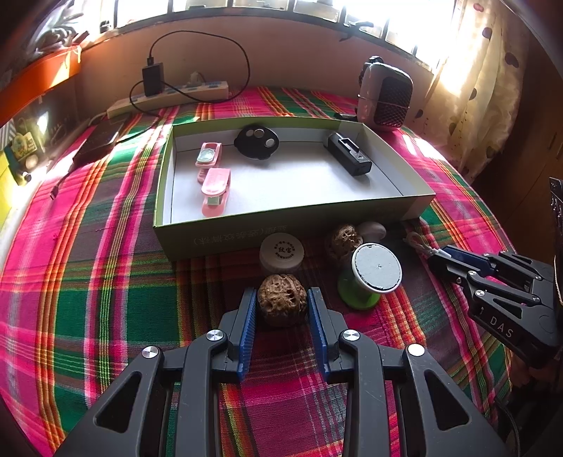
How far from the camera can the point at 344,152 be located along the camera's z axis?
219mm

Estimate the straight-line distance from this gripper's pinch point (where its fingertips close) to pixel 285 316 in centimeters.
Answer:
2.7

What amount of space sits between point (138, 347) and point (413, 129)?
0.906 m

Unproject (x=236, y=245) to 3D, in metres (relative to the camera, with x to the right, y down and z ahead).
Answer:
(-0.029, 0.004, 0.139)

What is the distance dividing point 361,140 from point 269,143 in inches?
5.35

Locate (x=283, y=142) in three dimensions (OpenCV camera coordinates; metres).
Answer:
(0.002, -0.114, 0.241)

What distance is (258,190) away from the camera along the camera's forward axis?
18.4 cm

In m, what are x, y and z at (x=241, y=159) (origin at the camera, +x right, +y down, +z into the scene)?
(-0.041, -0.082, 0.210)

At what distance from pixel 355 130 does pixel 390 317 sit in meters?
0.238

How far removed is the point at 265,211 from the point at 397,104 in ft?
1.161

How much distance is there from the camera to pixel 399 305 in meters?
0.136

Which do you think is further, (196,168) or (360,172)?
(360,172)

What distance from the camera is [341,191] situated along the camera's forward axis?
0.201 metres

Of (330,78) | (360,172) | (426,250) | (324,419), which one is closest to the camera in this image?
(324,419)

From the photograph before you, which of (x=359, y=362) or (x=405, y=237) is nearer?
(x=359, y=362)

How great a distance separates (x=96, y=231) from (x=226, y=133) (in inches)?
6.47

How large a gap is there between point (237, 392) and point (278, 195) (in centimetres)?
15.0

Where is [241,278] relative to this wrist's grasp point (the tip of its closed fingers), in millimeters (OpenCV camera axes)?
(-25, -10, 3)

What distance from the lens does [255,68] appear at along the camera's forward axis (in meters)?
0.393

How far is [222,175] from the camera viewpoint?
154 millimetres

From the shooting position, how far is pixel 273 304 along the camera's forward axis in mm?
105

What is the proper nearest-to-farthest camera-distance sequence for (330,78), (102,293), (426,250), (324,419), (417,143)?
1. (324,419)
2. (102,293)
3. (426,250)
4. (417,143)
5. (330,78)

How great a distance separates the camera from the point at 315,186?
19.8cm

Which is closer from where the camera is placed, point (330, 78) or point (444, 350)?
point (444, 350)

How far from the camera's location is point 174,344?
0.102m

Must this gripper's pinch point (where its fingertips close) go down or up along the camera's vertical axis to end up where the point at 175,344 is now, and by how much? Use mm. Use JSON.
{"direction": "down", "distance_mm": 25}

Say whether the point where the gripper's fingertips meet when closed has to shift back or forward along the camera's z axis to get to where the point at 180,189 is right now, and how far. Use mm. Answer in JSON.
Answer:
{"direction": "forward", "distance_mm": 42}
